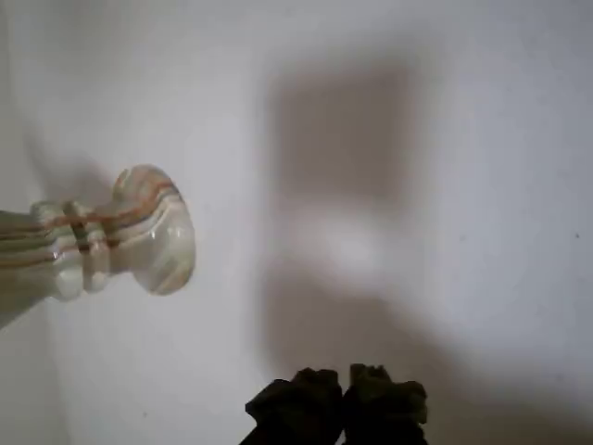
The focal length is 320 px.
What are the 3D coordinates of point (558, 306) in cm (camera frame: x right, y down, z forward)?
(7.3, 1.6, 8.2)

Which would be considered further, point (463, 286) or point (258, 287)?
point (258, 287)

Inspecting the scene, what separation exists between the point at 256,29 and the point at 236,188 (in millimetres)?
55

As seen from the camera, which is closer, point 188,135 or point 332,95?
point 332,95

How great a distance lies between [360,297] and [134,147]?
0.130m

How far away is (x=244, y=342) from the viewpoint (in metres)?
0.147

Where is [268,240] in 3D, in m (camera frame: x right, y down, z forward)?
(-0.001, -0.001, 0.126)

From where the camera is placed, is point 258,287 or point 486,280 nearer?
point 486,280

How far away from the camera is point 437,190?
0.092 m

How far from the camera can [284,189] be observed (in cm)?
11.6

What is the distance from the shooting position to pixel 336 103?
0.099 metres

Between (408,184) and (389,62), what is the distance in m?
0.035

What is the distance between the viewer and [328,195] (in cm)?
10.8

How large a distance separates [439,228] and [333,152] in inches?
1.55

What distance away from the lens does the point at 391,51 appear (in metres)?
0.090

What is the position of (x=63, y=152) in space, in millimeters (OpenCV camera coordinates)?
(-136, -60, 213)

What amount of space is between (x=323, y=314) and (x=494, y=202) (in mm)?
63

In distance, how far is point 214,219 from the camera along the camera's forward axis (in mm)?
138

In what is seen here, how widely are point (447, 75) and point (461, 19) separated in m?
0.013

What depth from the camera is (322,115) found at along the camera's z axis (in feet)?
0.334

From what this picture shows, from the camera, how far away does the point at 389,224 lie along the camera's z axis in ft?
0.327
